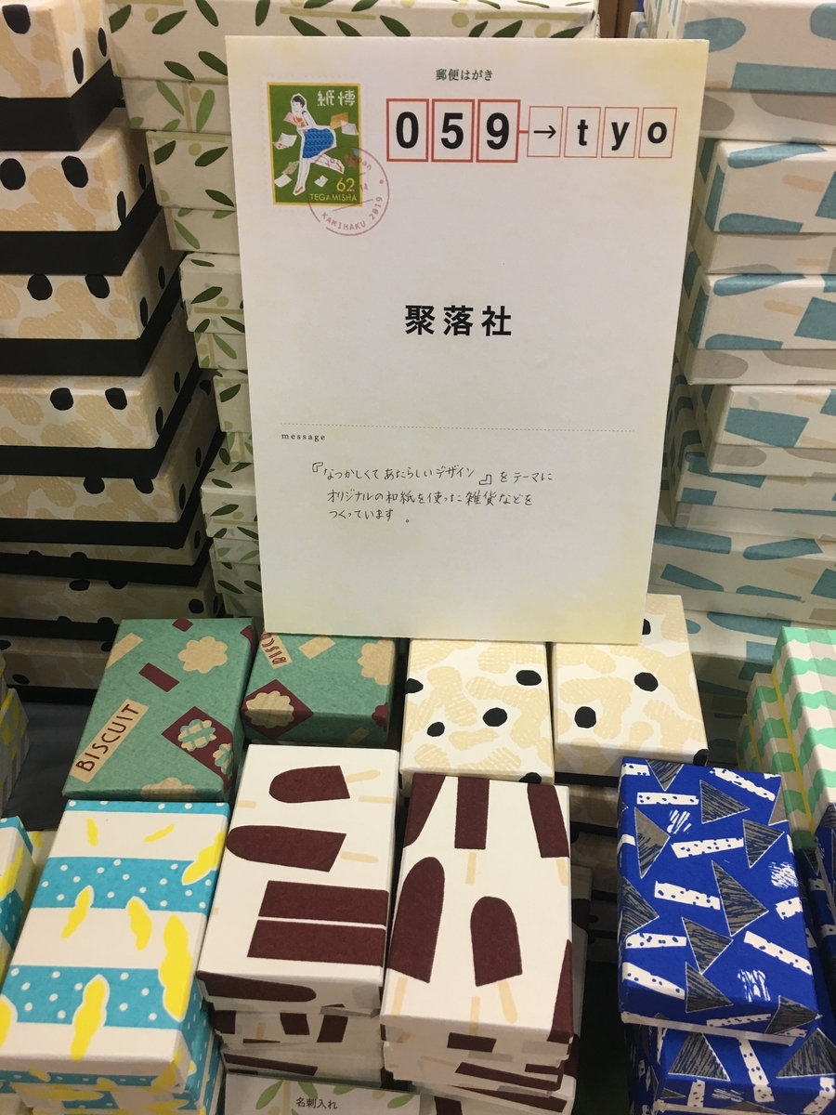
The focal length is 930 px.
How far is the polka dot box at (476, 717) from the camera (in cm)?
45.5
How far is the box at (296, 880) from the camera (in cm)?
38.4
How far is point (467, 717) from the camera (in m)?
0.441
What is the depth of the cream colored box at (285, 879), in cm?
38.4
